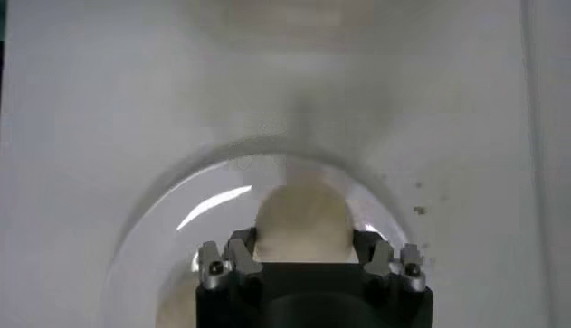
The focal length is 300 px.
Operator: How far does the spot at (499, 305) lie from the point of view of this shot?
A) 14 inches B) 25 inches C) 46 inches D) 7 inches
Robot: A)
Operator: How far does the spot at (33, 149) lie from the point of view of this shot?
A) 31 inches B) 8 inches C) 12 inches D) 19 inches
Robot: C)
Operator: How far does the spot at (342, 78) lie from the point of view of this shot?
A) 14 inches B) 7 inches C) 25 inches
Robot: A)
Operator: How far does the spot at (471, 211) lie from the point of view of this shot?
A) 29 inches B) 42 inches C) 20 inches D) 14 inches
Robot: D)
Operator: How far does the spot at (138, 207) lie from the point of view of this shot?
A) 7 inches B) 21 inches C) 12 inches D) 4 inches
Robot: C)
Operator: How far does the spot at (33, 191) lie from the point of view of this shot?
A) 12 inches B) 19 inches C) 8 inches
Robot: A)
